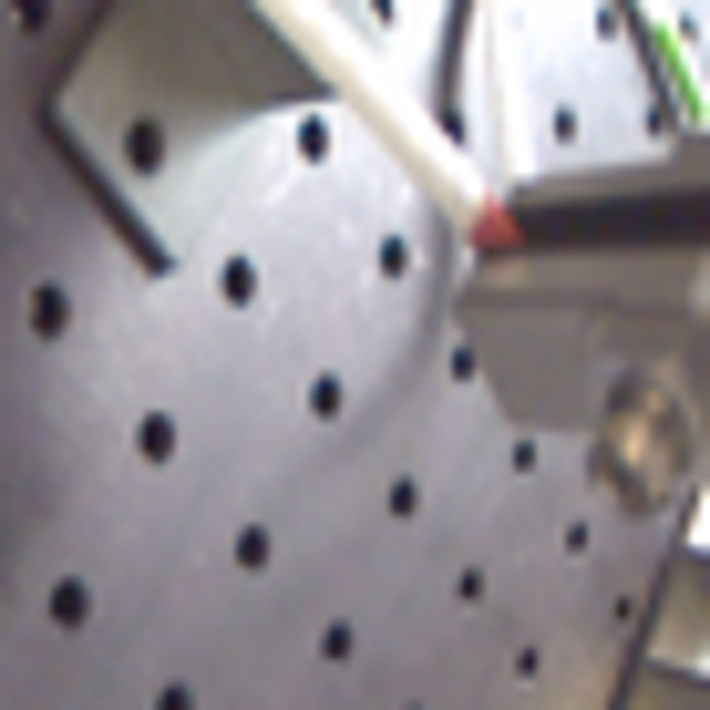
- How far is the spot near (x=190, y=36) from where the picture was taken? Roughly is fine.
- 185 mm.
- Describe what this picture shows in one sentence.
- A blurry close-up shows a grey metal surface dotted with rows of dark holes, with a pale rod with a reddish tip and a grey metallic part with a round brass-coloured piece at the right.
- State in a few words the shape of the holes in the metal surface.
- Round or slightly oval
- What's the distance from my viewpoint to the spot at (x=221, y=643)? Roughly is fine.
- 201 mm.
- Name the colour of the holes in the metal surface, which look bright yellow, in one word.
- Black
